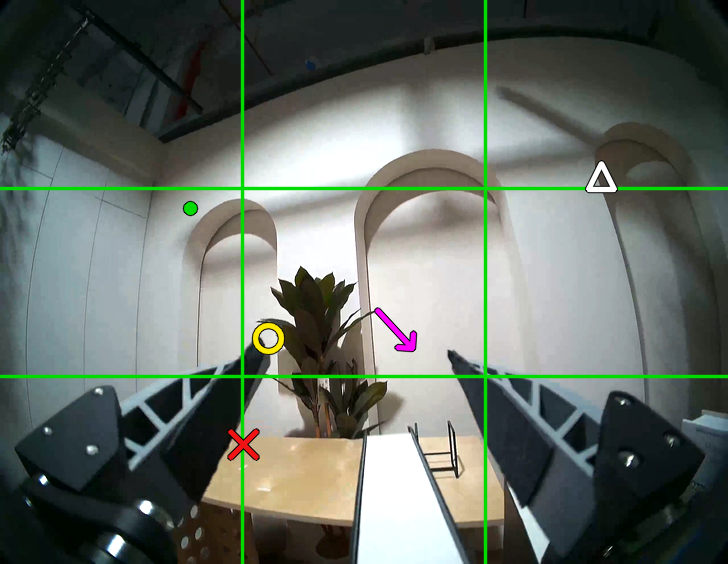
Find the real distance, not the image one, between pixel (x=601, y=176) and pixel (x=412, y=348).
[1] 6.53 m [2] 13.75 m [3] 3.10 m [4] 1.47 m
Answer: [4]
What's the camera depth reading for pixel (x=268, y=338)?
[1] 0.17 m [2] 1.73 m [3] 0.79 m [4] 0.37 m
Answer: [2]
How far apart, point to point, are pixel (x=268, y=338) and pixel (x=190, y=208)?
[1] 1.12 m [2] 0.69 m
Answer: [1]
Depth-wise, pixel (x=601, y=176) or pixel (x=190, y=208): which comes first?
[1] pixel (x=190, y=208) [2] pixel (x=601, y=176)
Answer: [2]
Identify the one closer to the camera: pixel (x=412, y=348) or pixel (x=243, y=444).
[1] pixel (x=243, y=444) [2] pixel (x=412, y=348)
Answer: [1]
